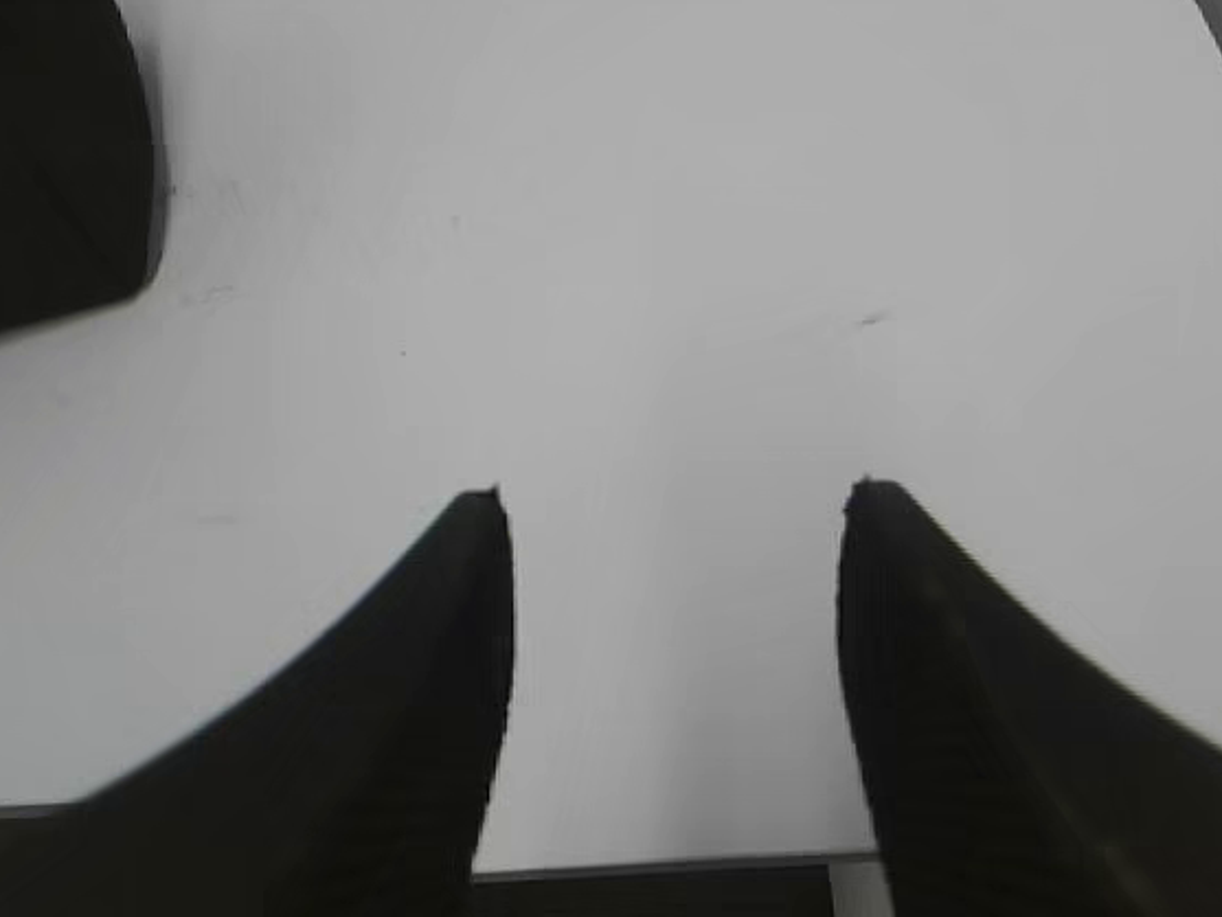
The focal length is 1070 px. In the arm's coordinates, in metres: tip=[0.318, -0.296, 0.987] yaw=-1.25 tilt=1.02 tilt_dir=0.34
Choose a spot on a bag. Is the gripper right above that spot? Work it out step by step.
Bag: pixel (62, 128)
Where the gripper would land: (697, 877)
Gap right in the image: about -0.209 m
Gap up in the image: about 0.223 m
Image right, in the arm's axes = (cos(yaw), sin(yaw)) = (cos(-1.25), sin(-1.25)) = (0.315, -0.949)
Image up, in the arm's axes = (-sin(yaw), cos(yaw)) = (0.949, 0.315)
Move = gap right * image right + gap up * image up = -0.209 * (0.315, -0.949) + 0.223 * (0.949, 0.315) = (0.146, 0.269) m
Target = tip + move = (0.318, -0.296) + (0.146, 0.269) = (0.464, -0.027) m
Length of the move = sqrt(0.146^2 + 0.269^2) = 0.306 m
Lined up (within 0.02 m)? 0.306 >= 0.02, so no
